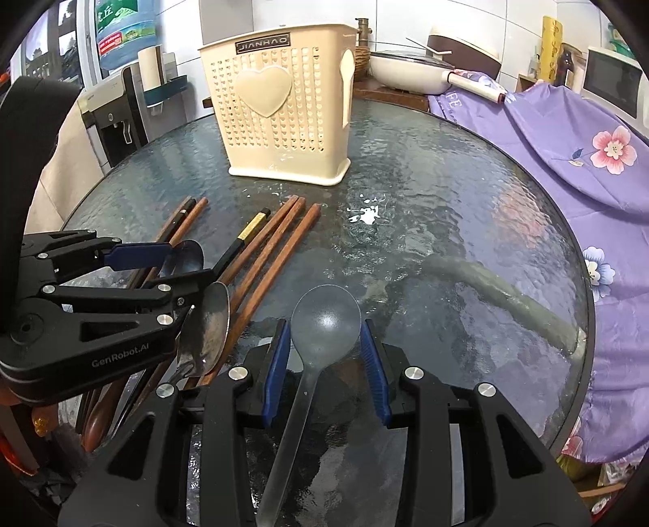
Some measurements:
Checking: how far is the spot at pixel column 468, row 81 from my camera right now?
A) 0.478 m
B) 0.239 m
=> A
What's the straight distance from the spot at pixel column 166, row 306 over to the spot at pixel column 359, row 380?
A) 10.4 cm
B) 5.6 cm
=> A
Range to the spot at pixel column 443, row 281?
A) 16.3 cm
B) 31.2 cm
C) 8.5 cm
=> A
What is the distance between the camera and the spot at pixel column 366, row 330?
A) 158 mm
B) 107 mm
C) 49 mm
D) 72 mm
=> B
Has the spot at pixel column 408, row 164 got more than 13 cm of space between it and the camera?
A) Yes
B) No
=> A
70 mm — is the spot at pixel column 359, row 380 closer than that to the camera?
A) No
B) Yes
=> A
